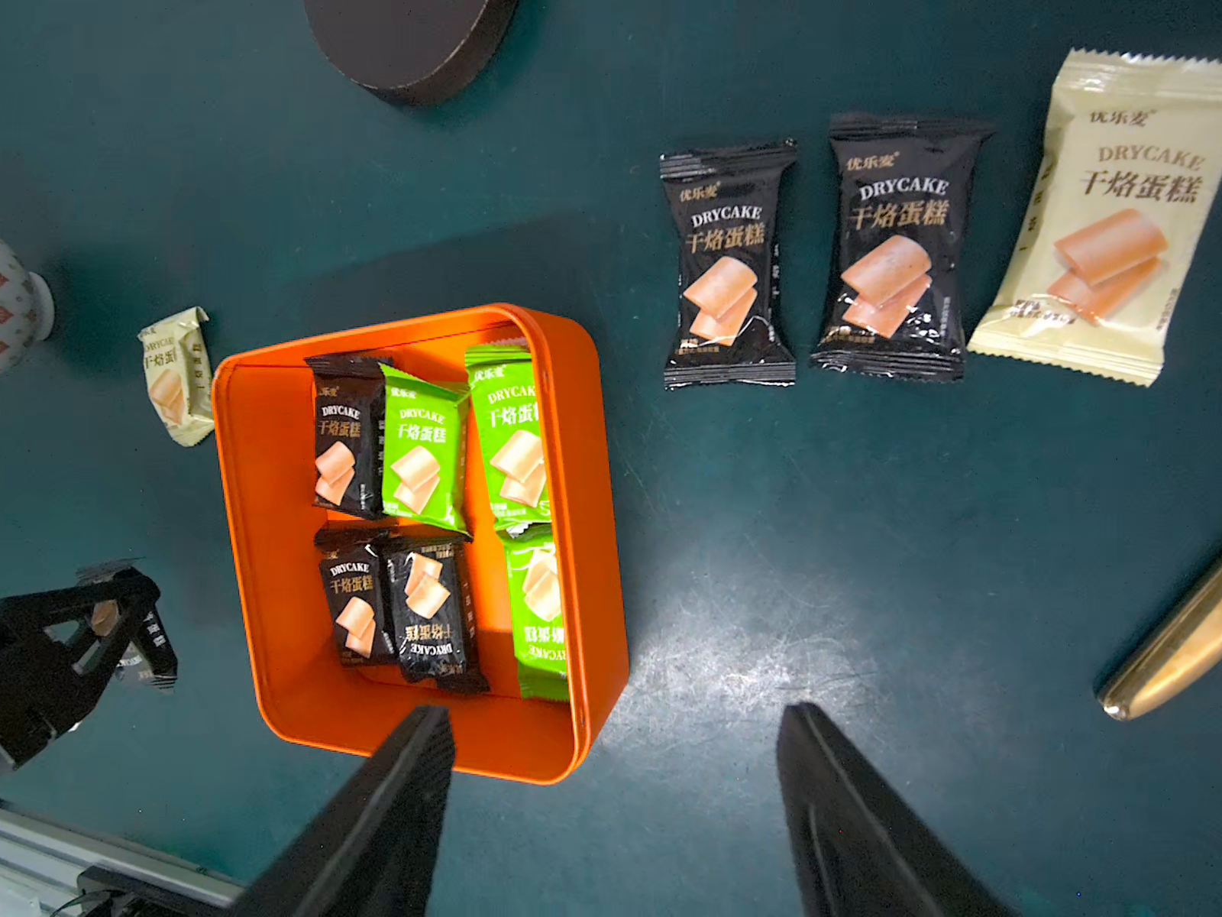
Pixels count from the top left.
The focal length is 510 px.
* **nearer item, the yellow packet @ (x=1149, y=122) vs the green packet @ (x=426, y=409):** the yellow packet
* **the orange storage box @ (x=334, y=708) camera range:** 28.3 cm
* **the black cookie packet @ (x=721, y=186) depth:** 20.6 cm
